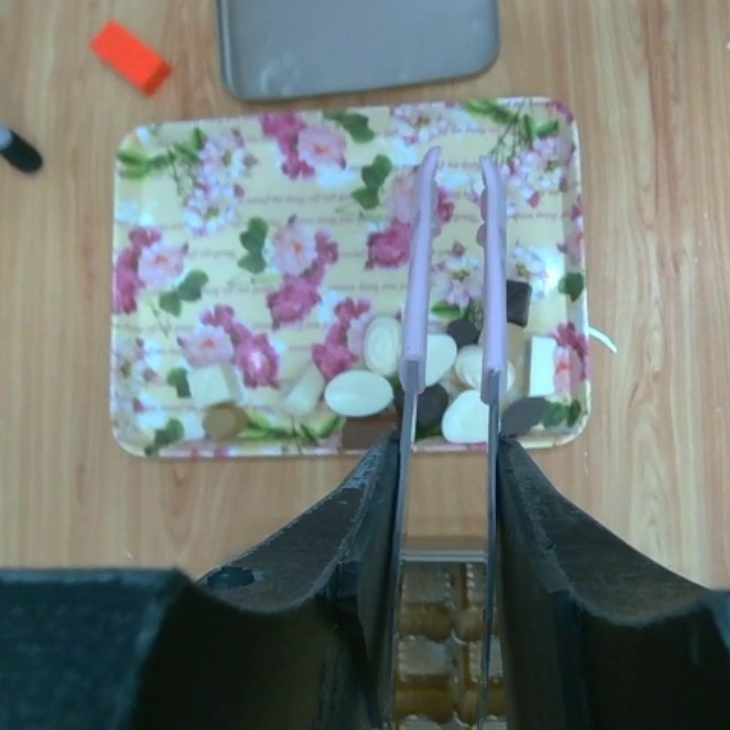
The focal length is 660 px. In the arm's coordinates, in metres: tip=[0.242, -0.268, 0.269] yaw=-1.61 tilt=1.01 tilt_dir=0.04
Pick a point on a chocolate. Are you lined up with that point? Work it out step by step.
Chocolate: pixel (525, 411)
Spot straight below the gripper: (504, 446)
Error right in the image ≈ 0.012 m
Error up in the image ≈ 0.020 m
Image right, in the arm's axes = (cos(yaw), sin(yaw)) = (cos(-1.61), sin(-1.61)) = (-0.039, -0.999)
Image up, in the arm's axes = (-sin(yaw), cos(yaw)) = (0.999, -0.039)
Move = error right × image right + error up × image up = 0.012 × (-0.039, -0.999) + 0.020 × (0.999, -0.039) = (0.020, -0.013) m
New position = tip + move = (0.242, -0.268) + (0.020, -0.013) = (0.262, -0.281) m
Length of the move = √(0.020² + (-0.013)²) = 0.024 m
Lined up (within 0.02 m)? 0.024 ≥ 0.02, so no
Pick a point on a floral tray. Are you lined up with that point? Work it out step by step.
Floral tray: pixel (260, 242)
Spot straight below the gripper: (504, 446)
Error right in the image ≈ -0.155 m
Error up in the image ≈ 0.128 m
Image right, in the arm's axes = (cos(yaw), sin(yaw)) = (cos(-1.61), sin(-1.61)) = (-0.039, -0.999)
Image up, in the arm's axes = (-sin(yaw), cos(yaw)) = (0.999, -0.039)
Move = error right × image right + error up × image up = -0.155 × (-0.039, -0.999) + 0.128 × (0.999, -0.039) = (0.134, 0.150) m
New position = tip + move = (0.242, -0.268) + (0.134, 0.150) = (0.376, -0.118) m
Length of the move = √(0.134² + 0.150²) = 0.201 m
Lined up (within 0.02 m)? 0.201 ≥ 0.02, so no
